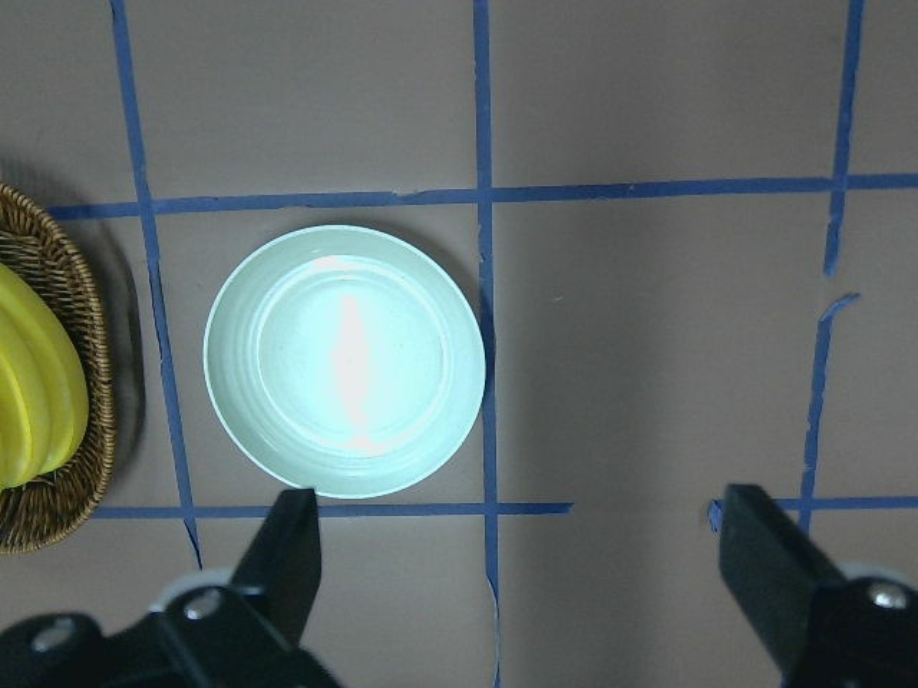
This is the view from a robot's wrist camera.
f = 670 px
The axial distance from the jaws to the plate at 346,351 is 33 cm.
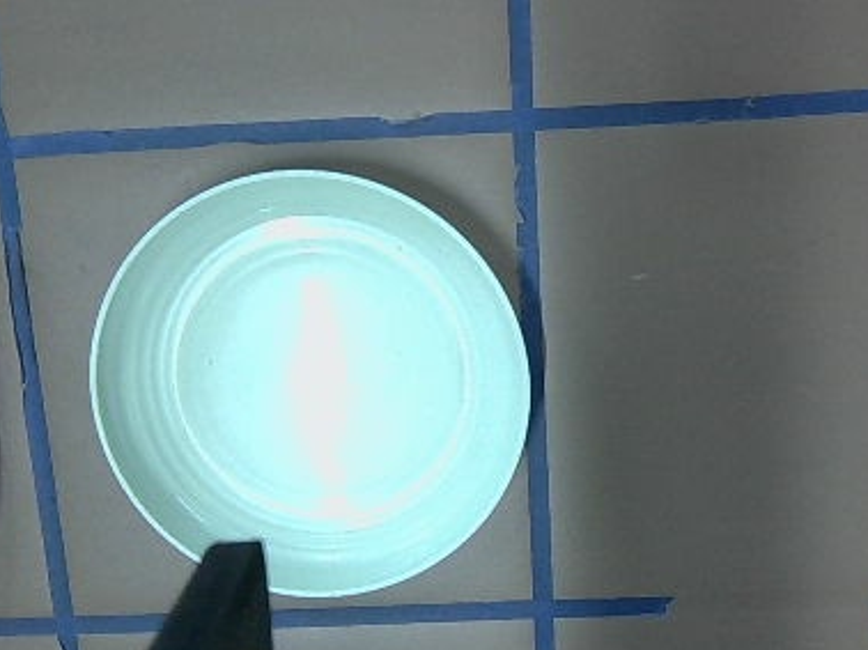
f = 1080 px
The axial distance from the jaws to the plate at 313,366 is 33 cm.
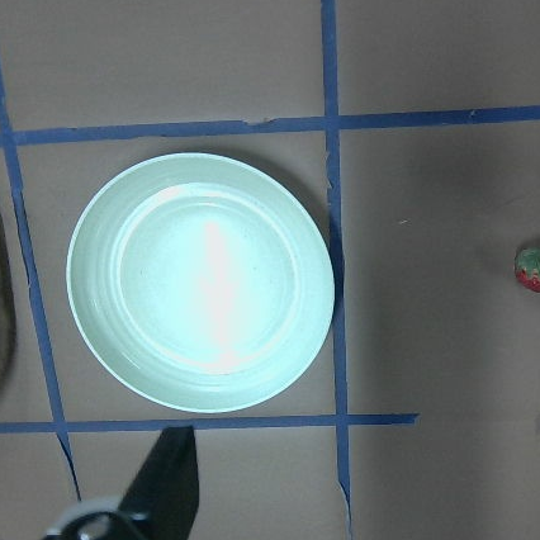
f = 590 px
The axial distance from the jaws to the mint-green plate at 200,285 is 30 cm.
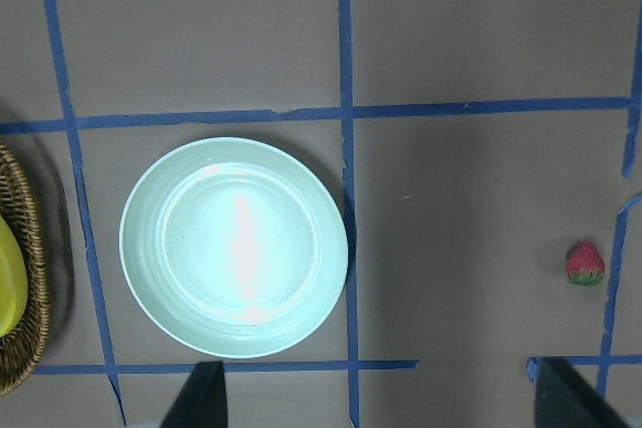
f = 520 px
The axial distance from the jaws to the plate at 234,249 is 31 cm.
